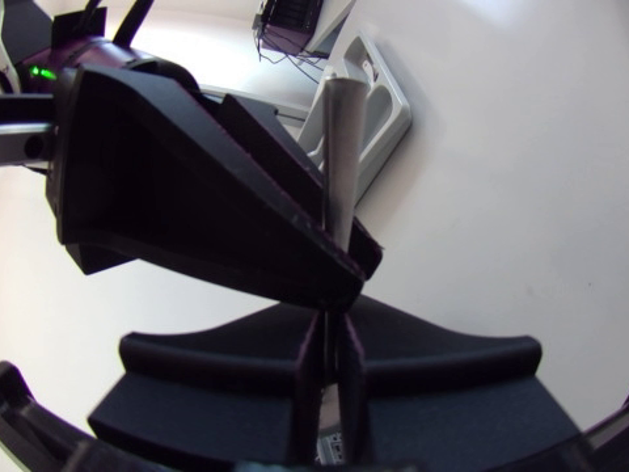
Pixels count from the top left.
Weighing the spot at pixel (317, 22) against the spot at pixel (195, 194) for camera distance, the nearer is the spot at pixel (195, 194).
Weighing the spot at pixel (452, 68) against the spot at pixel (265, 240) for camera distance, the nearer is the spot at pixel (265, 240).
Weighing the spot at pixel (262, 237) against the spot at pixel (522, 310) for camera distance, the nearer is the spot at pixel (262, 237).
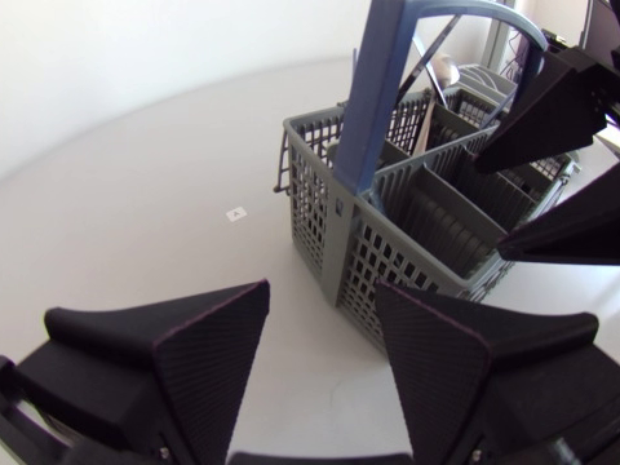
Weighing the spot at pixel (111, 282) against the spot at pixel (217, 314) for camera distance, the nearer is the spot at pixel (217, 314).
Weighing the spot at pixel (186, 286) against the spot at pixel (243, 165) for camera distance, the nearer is the spot at pixel (186, 286).
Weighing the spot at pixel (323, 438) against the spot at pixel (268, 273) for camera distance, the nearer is the spot at pixel (323, 438).
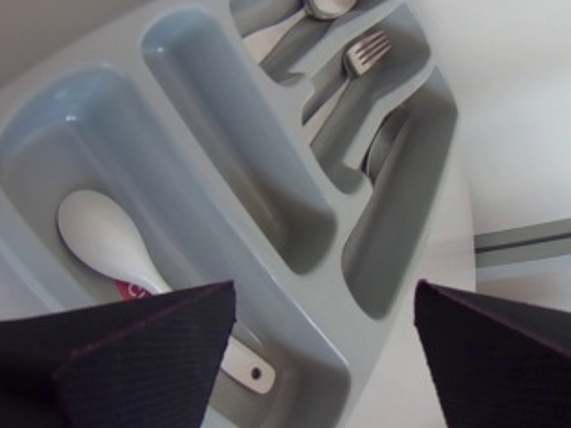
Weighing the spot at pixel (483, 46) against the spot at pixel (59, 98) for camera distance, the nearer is the spot at pixel (59, 98).
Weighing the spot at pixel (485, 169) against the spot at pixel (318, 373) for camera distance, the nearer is the spot at pixel (318, 373).
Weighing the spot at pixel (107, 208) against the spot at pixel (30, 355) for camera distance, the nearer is the spot at pixel (30, 355).
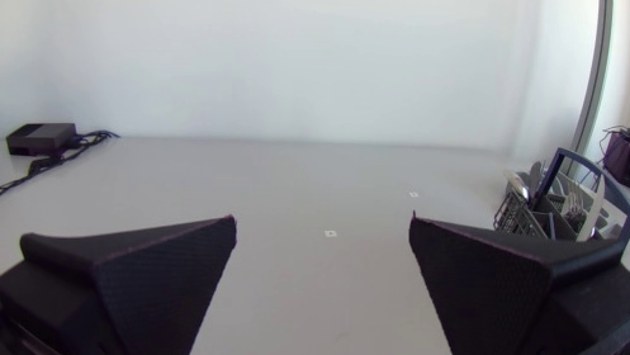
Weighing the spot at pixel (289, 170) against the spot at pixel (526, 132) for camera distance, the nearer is the spot at pixel (289, 170).
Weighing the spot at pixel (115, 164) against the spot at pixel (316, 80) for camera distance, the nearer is the spot at pixel (115, 164).
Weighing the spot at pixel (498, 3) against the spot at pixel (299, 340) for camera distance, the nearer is the spot at pixel (299, 340).
